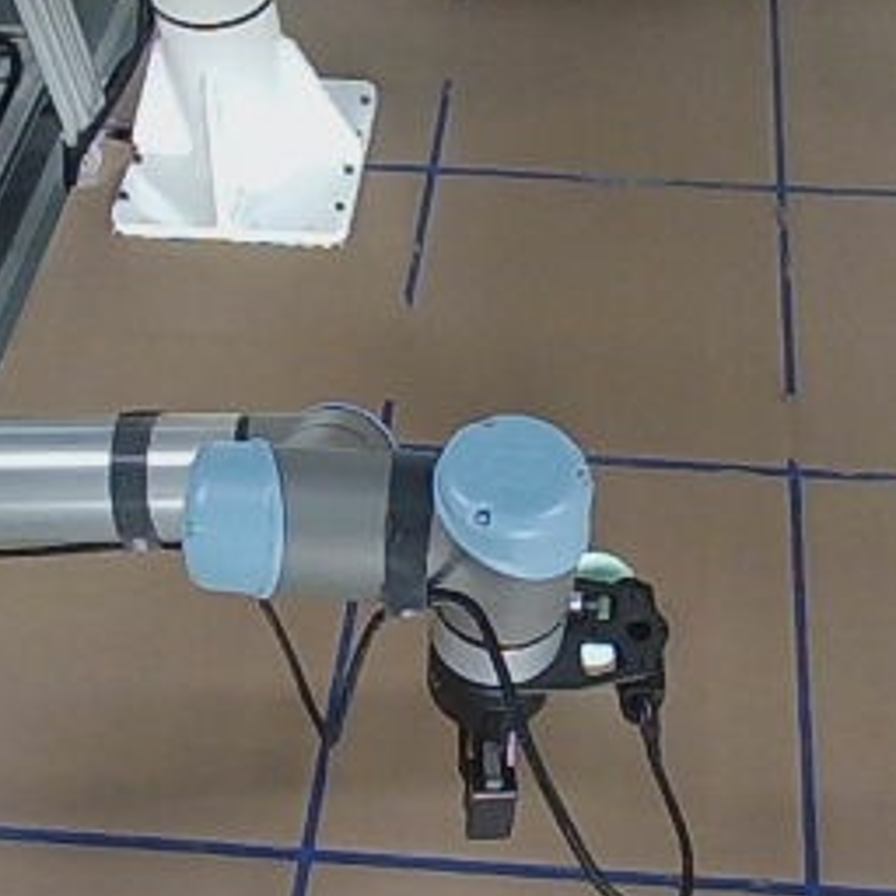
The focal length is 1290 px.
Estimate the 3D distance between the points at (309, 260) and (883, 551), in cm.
67.7
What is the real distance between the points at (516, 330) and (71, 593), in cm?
50.7
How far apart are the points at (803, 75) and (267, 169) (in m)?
0.662
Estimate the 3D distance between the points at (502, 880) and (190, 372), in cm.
61.3
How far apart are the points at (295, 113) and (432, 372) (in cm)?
34.7
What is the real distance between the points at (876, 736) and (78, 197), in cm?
103.2
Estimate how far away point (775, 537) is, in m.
1.196
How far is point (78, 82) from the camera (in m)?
1.391
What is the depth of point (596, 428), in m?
1.267
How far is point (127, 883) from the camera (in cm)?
101.0
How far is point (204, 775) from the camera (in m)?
1.062
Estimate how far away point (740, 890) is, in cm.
100.9
